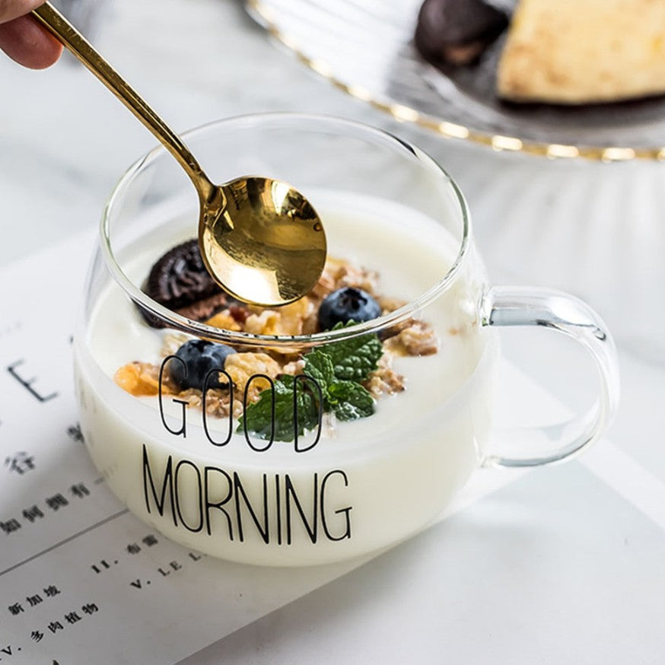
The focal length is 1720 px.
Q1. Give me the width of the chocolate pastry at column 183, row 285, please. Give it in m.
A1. 0.021 m

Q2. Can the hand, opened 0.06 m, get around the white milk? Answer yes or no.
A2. no

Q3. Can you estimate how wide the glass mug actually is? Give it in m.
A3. 0.123 m

